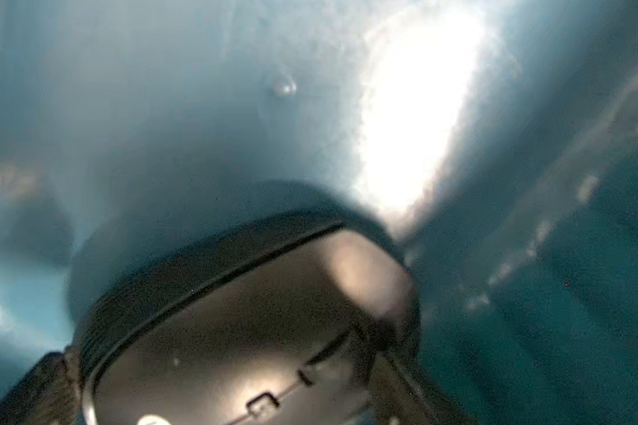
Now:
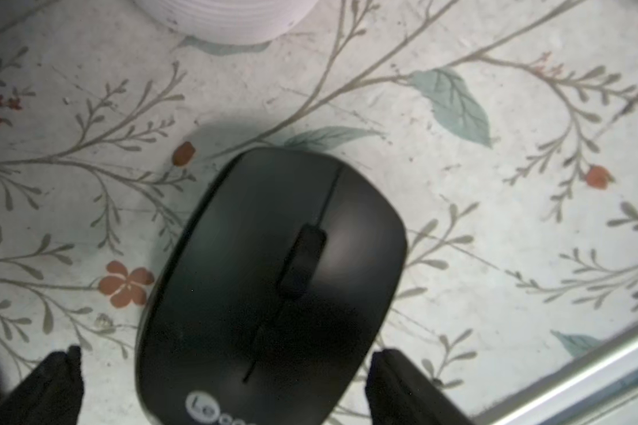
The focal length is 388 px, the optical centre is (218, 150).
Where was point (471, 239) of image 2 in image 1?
out of view
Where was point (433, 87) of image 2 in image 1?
out of view
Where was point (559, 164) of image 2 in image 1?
out of view
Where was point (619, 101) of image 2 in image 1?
out of view
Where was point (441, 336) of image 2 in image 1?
out of view
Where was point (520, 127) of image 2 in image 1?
out of view
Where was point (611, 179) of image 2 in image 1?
out of view
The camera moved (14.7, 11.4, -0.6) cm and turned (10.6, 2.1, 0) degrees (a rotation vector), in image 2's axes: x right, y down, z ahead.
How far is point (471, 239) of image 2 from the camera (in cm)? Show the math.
Match in image 1: out of view, so can't triangulate
Depth by eye ≈ 11.9 cm
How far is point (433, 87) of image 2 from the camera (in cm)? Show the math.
Match in image 1: out of view, so can't triangulate
Depth by eye ≈ 10.9 cm
